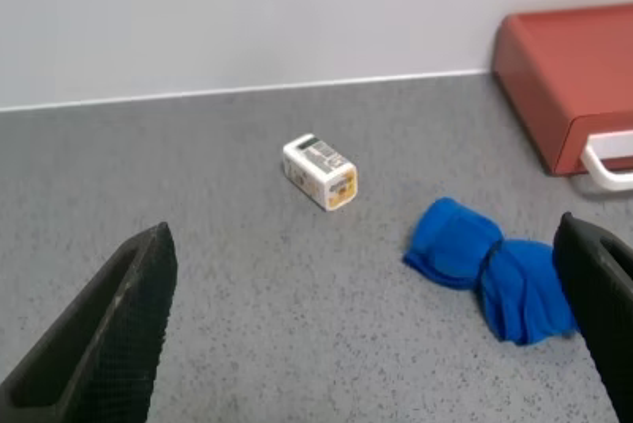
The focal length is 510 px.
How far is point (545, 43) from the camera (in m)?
0.59
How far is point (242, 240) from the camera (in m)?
0.51
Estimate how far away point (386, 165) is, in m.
0.57
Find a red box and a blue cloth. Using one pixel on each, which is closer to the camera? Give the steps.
Red box: at (606, 68), depth ≈ 54.5 cm
Blue cloth: at (462, 254), depth ≈ 43.3 cm
Compare the depths: 43.3 < 54.5
Answer: blue cloth
